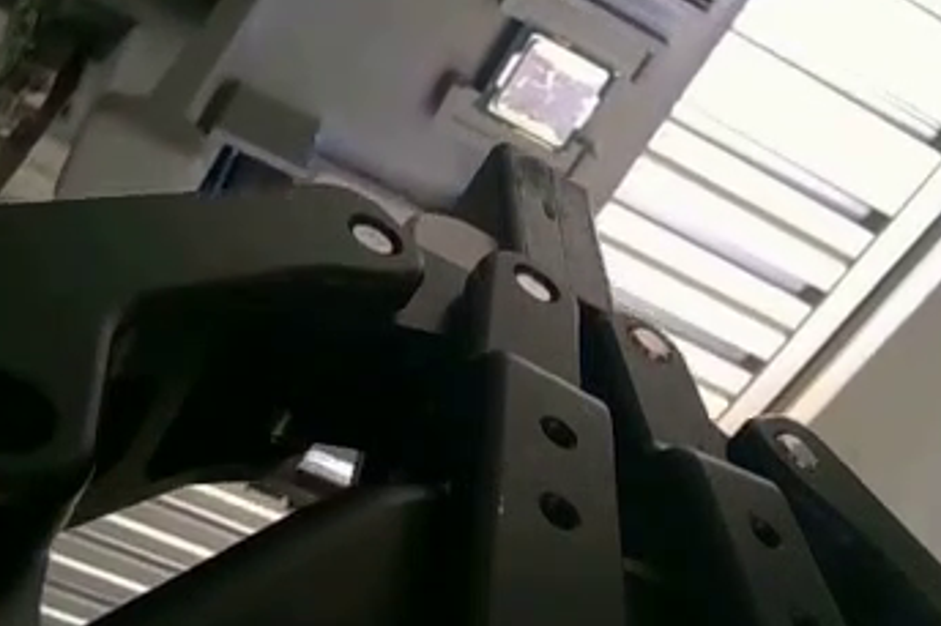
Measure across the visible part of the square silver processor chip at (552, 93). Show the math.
Actual size ≈ 3.5 cm
Opposite edges: (505, 66), (593, 117)
Size in the image = √((593 − 505)² + (117 − 66)²) = 102 px
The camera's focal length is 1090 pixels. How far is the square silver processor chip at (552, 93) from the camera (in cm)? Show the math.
Depth = focal length × actual size ÷ size in the image = 1090 × 3.5 ÷ 102 = 37.4 cm
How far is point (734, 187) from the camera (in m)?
0.41
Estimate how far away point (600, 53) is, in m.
0.36
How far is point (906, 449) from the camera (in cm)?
115.7
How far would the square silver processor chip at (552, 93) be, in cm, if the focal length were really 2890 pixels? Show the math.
Depth = focal length × actual size ÷ size in the image = 2890 × 3.5 ÷ 102 = 99.2 cm
